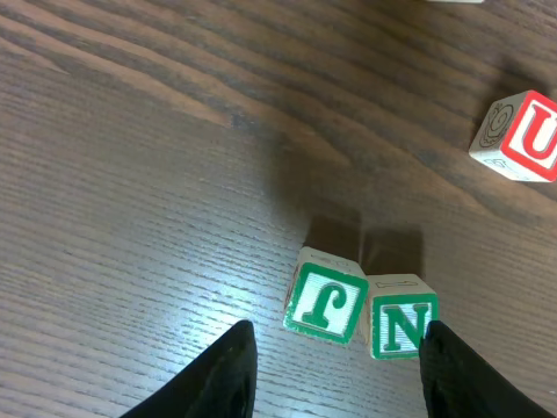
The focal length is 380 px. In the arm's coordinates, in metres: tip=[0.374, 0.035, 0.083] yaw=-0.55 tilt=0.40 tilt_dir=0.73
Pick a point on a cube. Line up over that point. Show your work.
Cube: pixel (326, 295)
Spot straight below the gripper: (314, 280)
Gap right in the picture: about 0.005 m
Gap up in the picture: about -0.006 m
Picture right, in the arm's axes = (cos(yaw), sin(yaw)) = (cos(-0.55), sin(-0.55)) = (0.853, -0.523)
Picture up, in the arm's axes = (-sin(yaw), cos(yaw)) = (0.523, 0.853)
Move = gap right * picture right + gap up * picture up = 0.005 * (0.853, -0.523) + (-0.006) * (0.523, 0.853) = (0.001, -0.008) m
Goal = tip + move = (0.374, 0.035) + (0.001, -0.008) = (0.375, 0.027) m
Length of the move = sqrt(0.001^2 + (-0.008)^2) = 0.008 m
Lined up before moving (within 0.02 m)? 0.008 < 0.02, so yes
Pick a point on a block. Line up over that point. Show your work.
Block: pixel (530, 131)
Spot straight below the gripper: (314, 280)
Gap right in the picture: about 0.091 m
Gap up in the picture: about 0.063 m
Picture right, in the arm's axes = (cos(yaw), sin(yaw)) = (cos(-0.55), sin(-0.55)) = (0.853, -0.523)
Picture up, in the arm's axes = (-sin(yaw), cos(yaw)) = (0.523, 0.853)
Move = gap right * picture right + gap up * picture up = 0.091 * (0.853, -0.523) + 0.063 * (0.523, 0.853) = (0.111, 0.006) m
Goal = tip + move = (0.374, 0.035) + (0.111, 0.006) = (0.485, 0.041) m
Length of the move = sqrt(0.111^2 + 0.006^2) = 0.111 m
Lined up before moving (within 0.02 m)? 0.111 >= 0.02, so no
